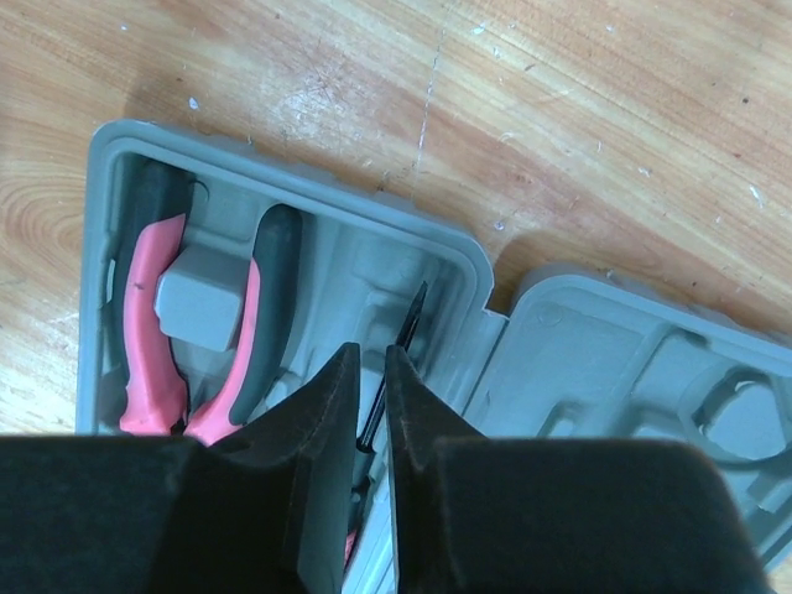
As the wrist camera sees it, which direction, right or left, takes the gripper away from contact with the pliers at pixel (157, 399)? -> Right
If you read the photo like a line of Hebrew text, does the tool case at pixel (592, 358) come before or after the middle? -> Before
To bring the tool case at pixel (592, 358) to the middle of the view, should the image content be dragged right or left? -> Left
